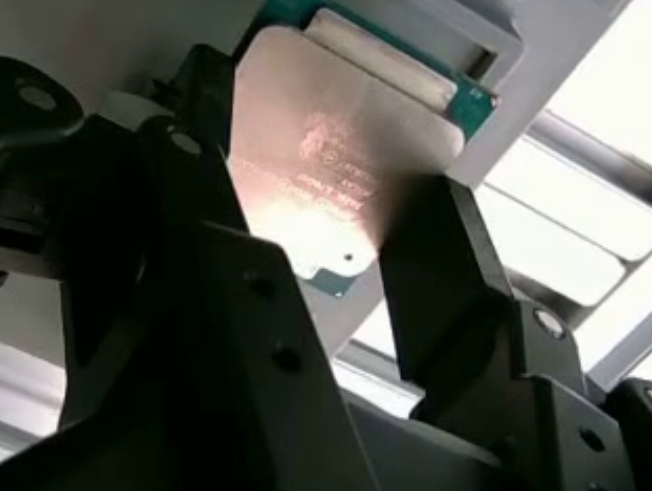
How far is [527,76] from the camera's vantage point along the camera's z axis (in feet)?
0.575

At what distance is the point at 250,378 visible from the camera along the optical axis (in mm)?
74

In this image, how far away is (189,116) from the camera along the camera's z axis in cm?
12.2

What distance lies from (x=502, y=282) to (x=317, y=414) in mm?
64

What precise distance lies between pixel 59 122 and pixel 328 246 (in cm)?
6.7

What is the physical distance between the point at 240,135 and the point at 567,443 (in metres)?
0.077

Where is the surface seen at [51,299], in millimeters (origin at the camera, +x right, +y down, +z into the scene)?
(-69, 13, 206)

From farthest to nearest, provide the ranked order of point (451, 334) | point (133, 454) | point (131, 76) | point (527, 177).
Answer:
point (527, 177) → point (131, 76) → point (451, 334) → point (133, 454)

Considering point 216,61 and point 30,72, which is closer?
point 30,72

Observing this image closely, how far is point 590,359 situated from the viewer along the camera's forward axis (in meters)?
0.232

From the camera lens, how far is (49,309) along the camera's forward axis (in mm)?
207

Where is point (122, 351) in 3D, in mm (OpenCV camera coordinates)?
(-23, 12, 93)

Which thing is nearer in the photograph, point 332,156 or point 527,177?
point 332,156

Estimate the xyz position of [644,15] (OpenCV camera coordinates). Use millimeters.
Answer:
(66, -48, 176)

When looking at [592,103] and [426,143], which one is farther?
[592,103]

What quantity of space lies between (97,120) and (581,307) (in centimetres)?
15.1

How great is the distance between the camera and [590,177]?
199 mm

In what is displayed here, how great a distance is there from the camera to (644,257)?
215 millimetres

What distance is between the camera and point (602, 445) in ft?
0.312

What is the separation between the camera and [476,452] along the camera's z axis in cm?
9.4

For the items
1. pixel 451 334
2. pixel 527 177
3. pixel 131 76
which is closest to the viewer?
pixel 451 334

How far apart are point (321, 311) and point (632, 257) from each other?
0.258 feet
